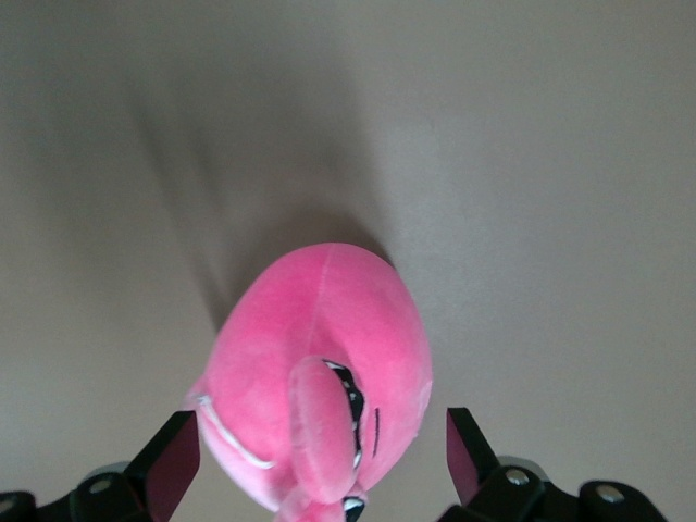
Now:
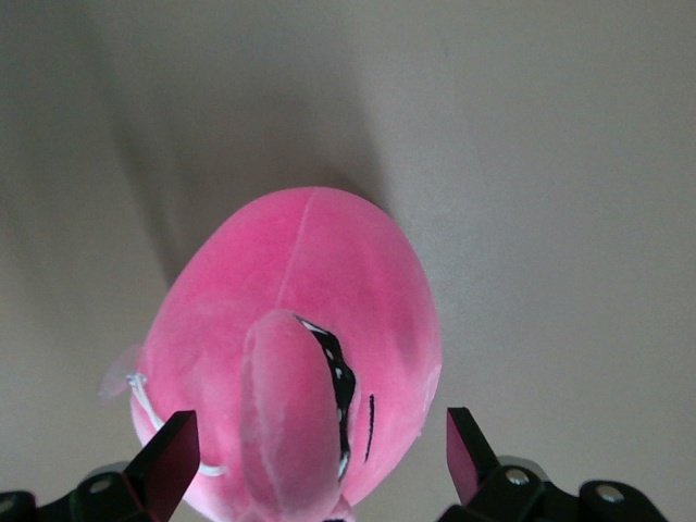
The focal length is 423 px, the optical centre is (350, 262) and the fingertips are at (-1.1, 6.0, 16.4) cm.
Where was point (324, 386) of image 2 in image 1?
[344, 408]
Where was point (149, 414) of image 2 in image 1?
[216, 426]
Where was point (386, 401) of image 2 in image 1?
[388, 412]
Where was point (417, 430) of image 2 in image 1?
[413, 432]
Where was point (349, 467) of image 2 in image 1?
[362, 460]
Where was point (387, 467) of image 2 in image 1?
[391, 460]
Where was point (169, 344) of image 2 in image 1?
[227, 374]
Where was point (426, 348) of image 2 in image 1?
[418, 371]
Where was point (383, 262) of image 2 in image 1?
[384, 309]
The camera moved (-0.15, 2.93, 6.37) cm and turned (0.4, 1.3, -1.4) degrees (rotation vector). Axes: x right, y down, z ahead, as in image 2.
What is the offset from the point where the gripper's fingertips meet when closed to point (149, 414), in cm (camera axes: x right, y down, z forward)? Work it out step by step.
Same point in image 1: (216, 426)
Lens distortion: small
Without the rotation = (216, 426) rotated by (-0.4, -1.3, 1.4) degrees = (201, 427)
Shift in x = 201 - 149 = 52 px
Pixels from centre = 201 - 350 = -149 px
Depth = (focal length * move right - pixels from centre * move ahead) / shift = (423 * (-0.15) - (-149) * 6.37) / 52 = (-63.45 - (-949.13)) / 52 = 885.68 / 52 = 17.0 cm
Right of the camera ≈ -8.2 cm
Down from the camera ≈ 6.2 cm
From the fingertips = (right, down, depth) - fingertips = (-8.2, 6.2, 17.0) - (-1.1, 6.0, 16.4) = (-7.1, 0.2, 0.6) cm
Between the fingers? no
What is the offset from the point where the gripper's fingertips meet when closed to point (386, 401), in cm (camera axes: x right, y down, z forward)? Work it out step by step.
Same point in image 1: (388, 412)
Lens distortion: small
Without the rotation = (388, 412) rotated by (-0.4, -1.3, 1.4) degrees = (375, 416)
Shift in y = 416 - 401 = 15 px
Pixels from centre = 416 - 262 = 154 px
Depth = (focal length * move down - pixels from centre * move ahead) / shift = (423 * 2.93 - 154 * 6.37) / 15 = (1239.39 - 980.98) / 15 = 258.41 / 15 = 17.2 cm
Right of the camera = (x - centre x) * depth / focal length = (386 - 350) * 17.2 / 423 = 1.5 cm
Down from the camera = (y - centre y) * depth / focal length = (401 - 262) * 17.2 / 423 = 5.7 cm
From the fingertips = (right, down, depth) - fingertips = (1.5, 5.7, 17.2) - (-1.1, 6.0, 16.4) = (2.6, -0.3, 0.8) cm
Between the fingers? maybe
